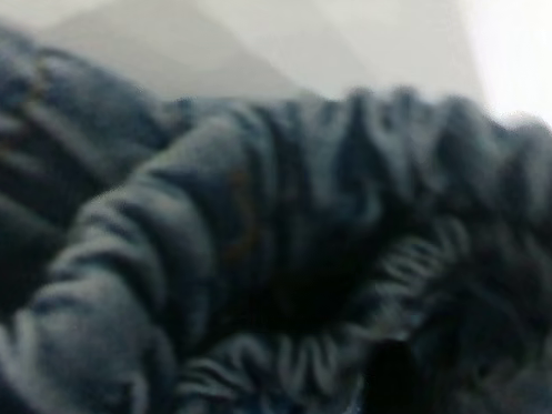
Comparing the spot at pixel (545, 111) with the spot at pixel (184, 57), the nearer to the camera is the spot at pixel (184, 57).
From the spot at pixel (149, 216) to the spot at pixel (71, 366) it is 1.0 inches.
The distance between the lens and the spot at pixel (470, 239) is 4.8 inches.
